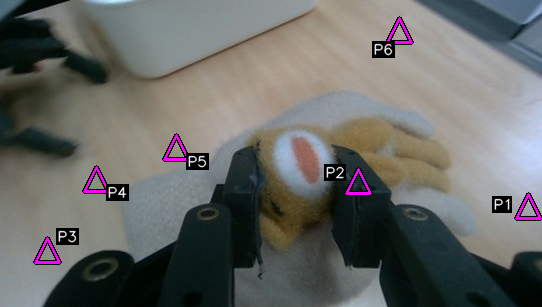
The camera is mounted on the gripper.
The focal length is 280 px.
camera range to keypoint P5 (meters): 0.264
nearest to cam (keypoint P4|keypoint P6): keypoint P4
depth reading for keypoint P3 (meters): 0.217
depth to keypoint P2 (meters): 0.081
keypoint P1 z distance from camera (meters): 0.238
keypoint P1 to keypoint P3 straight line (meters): 0.399
